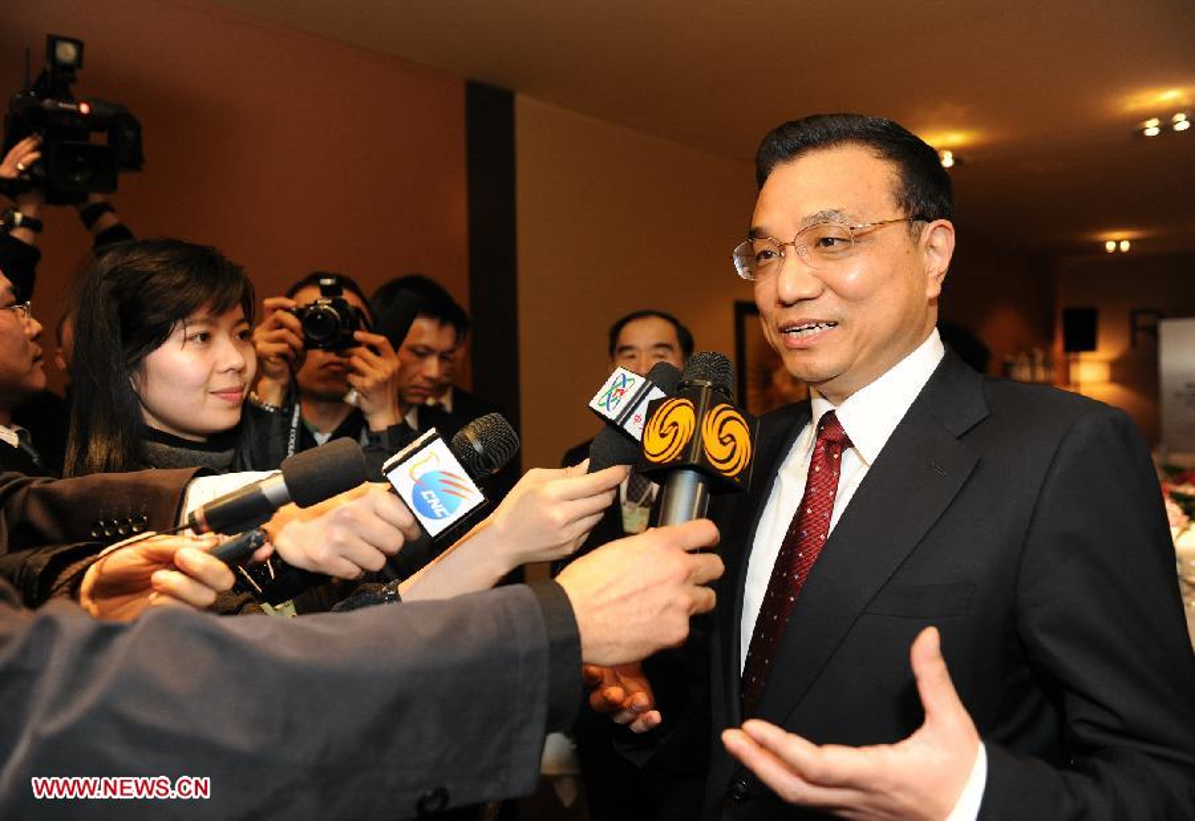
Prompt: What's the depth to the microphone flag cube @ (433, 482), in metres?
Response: 1.103 metres

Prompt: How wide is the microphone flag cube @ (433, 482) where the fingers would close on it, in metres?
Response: 0.053 metres

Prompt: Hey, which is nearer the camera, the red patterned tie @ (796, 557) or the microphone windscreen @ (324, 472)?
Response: the microphone windscreen

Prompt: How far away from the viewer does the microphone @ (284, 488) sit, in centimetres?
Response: 105.9 centimetres

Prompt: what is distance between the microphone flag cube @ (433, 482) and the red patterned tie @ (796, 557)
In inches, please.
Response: 14.8 inches

